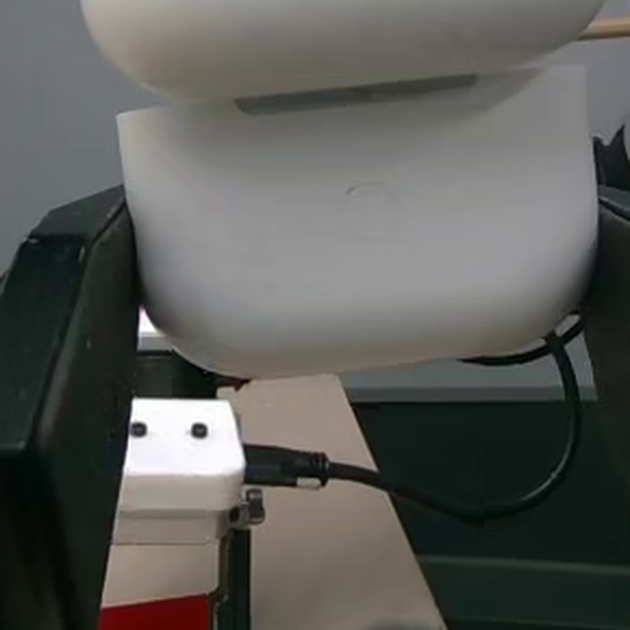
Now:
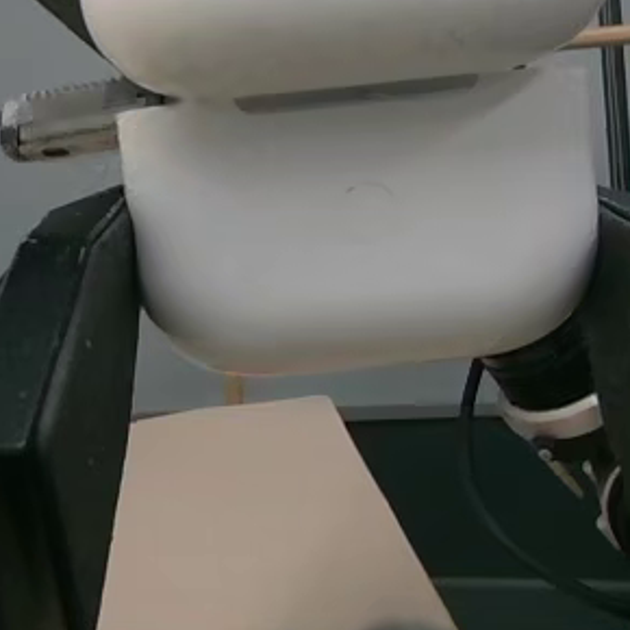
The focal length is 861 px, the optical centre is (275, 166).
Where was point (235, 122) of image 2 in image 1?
moved
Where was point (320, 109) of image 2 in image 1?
moved
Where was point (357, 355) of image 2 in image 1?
on the gripper
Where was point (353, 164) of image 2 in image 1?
moved
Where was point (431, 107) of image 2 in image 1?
moved
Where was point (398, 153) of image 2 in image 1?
moved
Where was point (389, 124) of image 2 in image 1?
moved
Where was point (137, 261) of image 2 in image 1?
on the gripper
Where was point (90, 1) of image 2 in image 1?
on the gripper
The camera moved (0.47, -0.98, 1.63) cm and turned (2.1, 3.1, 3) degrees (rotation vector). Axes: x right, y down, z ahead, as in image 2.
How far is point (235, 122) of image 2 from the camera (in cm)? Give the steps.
Same point in image 1: it moved, so can't triangulate
Depth ≈ 8.9 cm
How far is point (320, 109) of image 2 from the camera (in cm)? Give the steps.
Same point in image 1: it moved, so can't triangulate
Depth ≈ 8.8 cm
